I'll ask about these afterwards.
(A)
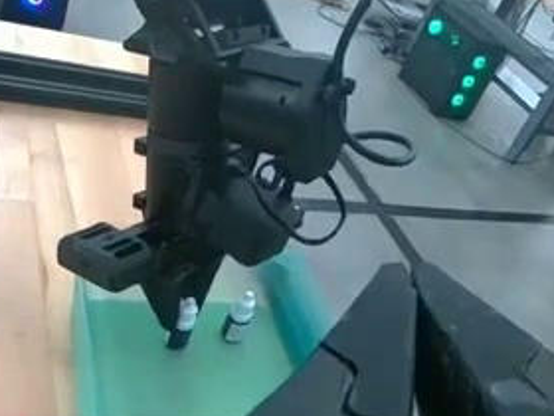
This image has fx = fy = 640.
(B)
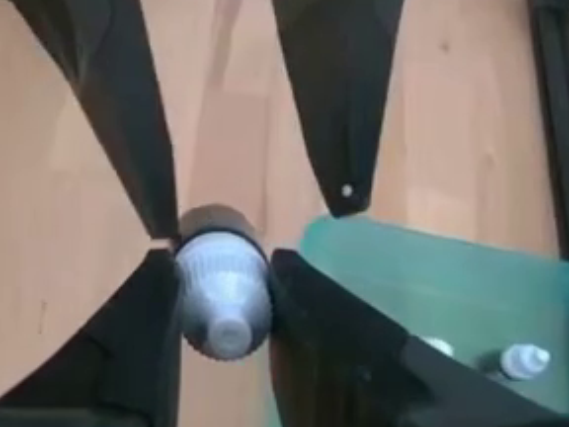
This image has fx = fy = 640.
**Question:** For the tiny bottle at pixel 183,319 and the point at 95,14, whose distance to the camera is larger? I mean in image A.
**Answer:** the point at 95,14

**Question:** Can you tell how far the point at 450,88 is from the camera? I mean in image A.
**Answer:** about 12.3 ft

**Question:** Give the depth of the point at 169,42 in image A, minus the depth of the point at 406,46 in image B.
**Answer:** -0.3 ft

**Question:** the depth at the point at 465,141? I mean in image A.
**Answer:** about 11.7 ft

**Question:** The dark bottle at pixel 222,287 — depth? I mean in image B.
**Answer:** about 0.3 ft

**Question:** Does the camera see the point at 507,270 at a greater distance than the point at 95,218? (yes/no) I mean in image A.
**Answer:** yes

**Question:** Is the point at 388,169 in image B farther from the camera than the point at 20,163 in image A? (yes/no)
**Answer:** no

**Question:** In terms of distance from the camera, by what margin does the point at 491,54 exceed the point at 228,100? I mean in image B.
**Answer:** about 0.2 ft

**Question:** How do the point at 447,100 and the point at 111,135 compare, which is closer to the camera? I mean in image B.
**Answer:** the point at 111,135

